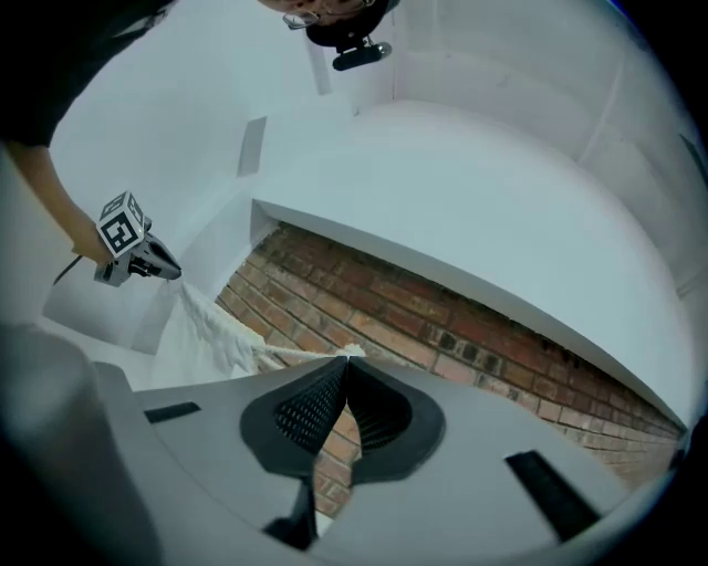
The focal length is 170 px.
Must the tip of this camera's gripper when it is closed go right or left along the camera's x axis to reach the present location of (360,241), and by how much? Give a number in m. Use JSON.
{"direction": "right", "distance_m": 0.031}

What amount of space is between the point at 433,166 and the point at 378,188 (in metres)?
0.227

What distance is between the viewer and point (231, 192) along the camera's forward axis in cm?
49.9

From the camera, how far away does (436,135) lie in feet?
1.938

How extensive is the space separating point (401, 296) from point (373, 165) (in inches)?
17.24

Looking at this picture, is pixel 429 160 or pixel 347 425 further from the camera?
pixel 429 160

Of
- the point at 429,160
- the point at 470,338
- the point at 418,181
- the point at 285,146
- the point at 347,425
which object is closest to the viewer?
the point at 347,425

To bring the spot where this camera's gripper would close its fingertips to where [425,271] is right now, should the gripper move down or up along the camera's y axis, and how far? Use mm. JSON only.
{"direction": "up", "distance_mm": 69}

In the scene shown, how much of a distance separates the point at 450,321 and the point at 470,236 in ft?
0.715

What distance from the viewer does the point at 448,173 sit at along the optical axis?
1.438ft

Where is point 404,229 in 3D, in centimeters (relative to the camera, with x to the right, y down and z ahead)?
(12.0, -10.9, 36.0)

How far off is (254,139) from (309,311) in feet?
2.177

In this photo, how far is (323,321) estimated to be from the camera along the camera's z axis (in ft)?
1.466

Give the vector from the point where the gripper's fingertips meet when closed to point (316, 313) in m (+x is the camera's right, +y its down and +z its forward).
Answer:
(-0.088, 0.046, 0.353)

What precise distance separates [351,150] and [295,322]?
66.4 cm

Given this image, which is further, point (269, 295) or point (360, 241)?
point (269, 295)

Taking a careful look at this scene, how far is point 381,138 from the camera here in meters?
0.609

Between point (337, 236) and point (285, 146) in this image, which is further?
point (285, 146)

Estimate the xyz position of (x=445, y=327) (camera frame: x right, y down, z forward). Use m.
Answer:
(0.242, 0.128, 0.389)

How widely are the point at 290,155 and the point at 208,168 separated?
329 mm

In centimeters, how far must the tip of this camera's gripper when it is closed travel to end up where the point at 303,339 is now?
36.2

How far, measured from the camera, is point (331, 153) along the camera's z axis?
593 mm

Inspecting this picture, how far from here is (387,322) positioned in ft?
1.381

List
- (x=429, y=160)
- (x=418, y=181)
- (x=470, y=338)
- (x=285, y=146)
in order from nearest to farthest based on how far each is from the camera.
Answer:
(x=470, y=338)
(x=418, y=181)
(x=429, y=160)
(x=285, y=146)

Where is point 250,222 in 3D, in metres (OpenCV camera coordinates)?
(-0.384, -0.212, 0.574)

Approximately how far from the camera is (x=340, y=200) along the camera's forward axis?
0.436 m

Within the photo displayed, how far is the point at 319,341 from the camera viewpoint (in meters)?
0.423
